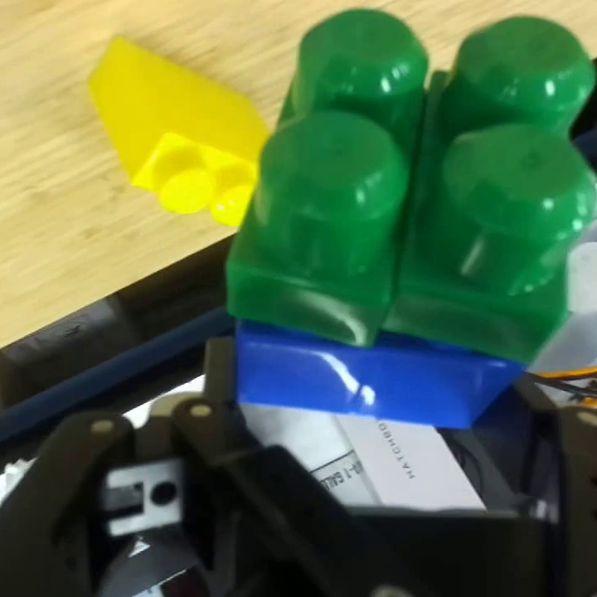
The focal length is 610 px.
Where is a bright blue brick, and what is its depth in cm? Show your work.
Pixel: (352, 377)
Opposite edges: (238, 358), (502, 391)
Span in the image = sqrt((502 - 238)^2 + (391 - 358)^2) = 266 px
True span: about 5.9 cm
Depth = focal length * true span / span in the image = 610 * 5.9 / 266 = 13.5 cm
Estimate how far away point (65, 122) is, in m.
0.327
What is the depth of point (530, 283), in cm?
10.9
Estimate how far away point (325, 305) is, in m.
0.115
